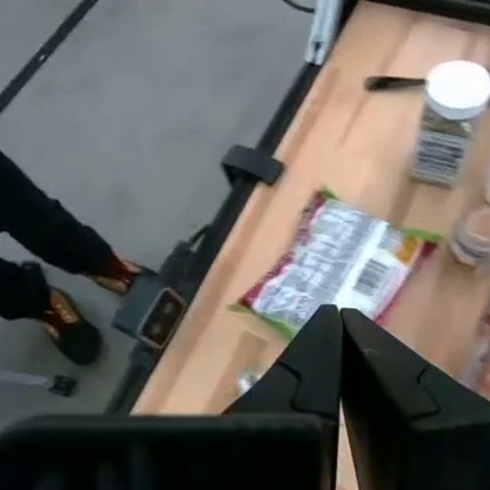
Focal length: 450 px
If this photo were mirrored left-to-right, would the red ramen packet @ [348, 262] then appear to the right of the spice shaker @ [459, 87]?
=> Yes.
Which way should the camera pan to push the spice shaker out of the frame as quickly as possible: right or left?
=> Left.
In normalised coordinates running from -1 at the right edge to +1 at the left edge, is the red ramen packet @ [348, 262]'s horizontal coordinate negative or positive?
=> Negative.
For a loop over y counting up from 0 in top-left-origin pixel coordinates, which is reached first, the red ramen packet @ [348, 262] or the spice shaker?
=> The spice shaker.
